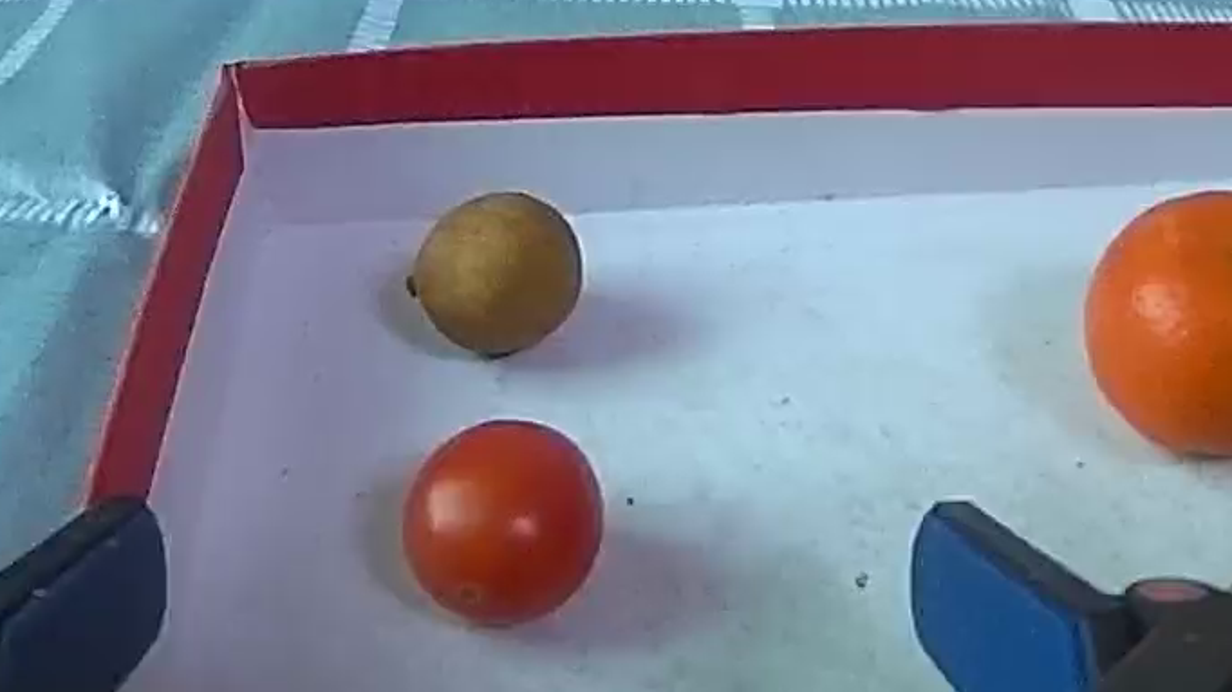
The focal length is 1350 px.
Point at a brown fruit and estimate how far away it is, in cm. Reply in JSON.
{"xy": [501, 266], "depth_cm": 20.7}
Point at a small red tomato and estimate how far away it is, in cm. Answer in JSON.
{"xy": [501, 503], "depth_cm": 16.8}
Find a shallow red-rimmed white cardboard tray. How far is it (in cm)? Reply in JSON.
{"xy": [842, 233], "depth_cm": 24.3}
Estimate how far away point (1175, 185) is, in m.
0.253
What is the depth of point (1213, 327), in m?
0.182
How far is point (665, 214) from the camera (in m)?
0.250
